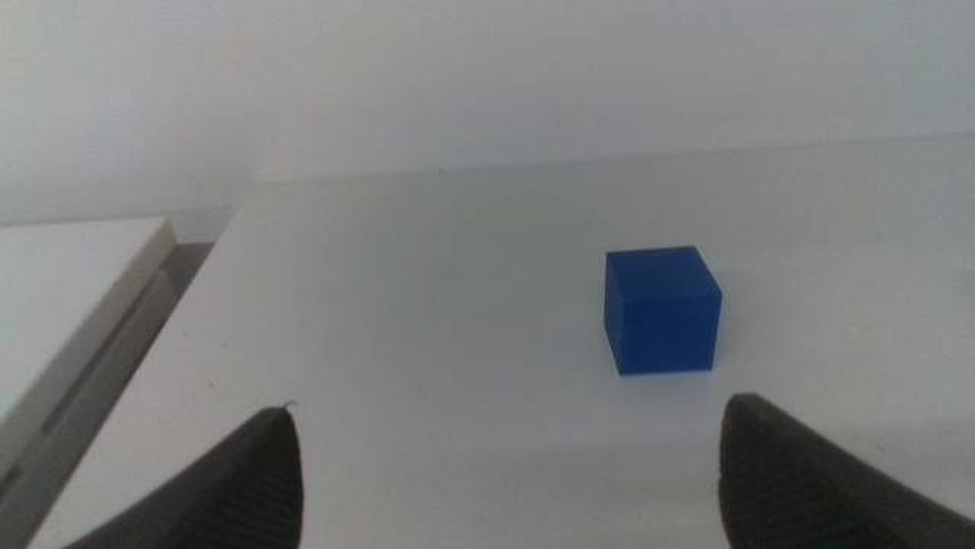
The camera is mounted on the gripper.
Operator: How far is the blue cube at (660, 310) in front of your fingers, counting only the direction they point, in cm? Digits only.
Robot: 22.0
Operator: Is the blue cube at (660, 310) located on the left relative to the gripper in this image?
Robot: no
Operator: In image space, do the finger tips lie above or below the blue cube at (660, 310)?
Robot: below
